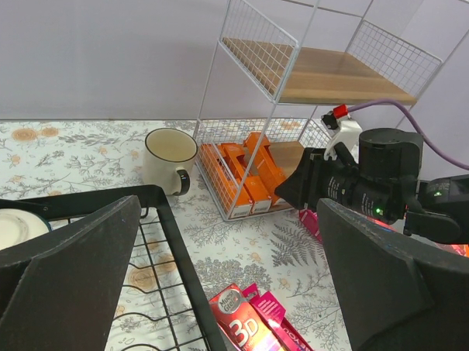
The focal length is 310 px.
Prompt: How far forward is the pink carton at (266,304), measured from the fingertips along where the gripper points?
A. 0.175 metres
B. 0.035 metres
C. 0.103 metres
D. 0.060 metres
Response: B. 0.035 metres

Prompt: What lateral offset separates the pink carton at (266,304) from the gripper's fingertips?
A. 0.049 metres right
B. 0.049 metres left
Response: A. 0.049 metres right

Prompt: Sideways adjustment for the orange toothpaste carton at (237,318)? (Unit: m)
Response: 0.010 metres right.

